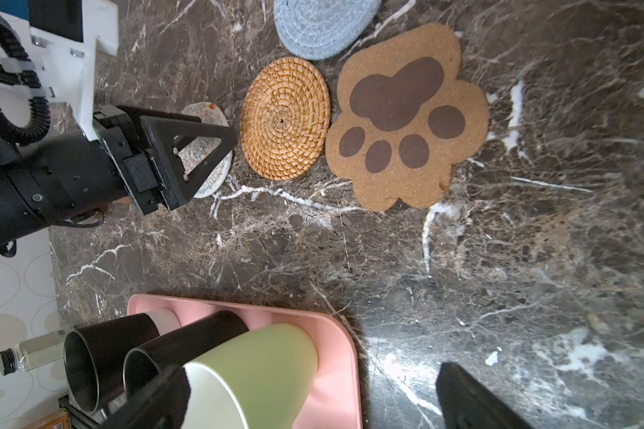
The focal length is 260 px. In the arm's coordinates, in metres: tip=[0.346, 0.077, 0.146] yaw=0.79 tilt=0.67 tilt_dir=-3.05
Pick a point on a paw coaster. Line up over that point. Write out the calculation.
Paw coaster: at (405, 113)
Spot straight below the gripper: (396, 287)
Gap right in the image: about 0.006 m
Gap up in the image: about 0.125 m
Image right, in the arm's axes = (cos(yaw), sin(yaw)) = (cos(0.79), sin(0.79)) = (0.704, 0.710)
Image up, in the arm's axes = (-sin(yaw), cos(yaw)) = (-0.710, 0.704)
Move = gap right * image right + gap up * image up = 0.006 * (0.704, 0.710) + 0.125 * (-0.710, 0.704) = (-0.085, 0.092) m
Goal = tip + move = (0.346, 0.077) + (-0.085, 0.092) = (0.261, 0.169) m
Distance to move = sqrt((-0.085)^2 + 0.092^2) = 0.125 m
Already lined up (within 0.02 m)? 0.125 >= 0.02, so no
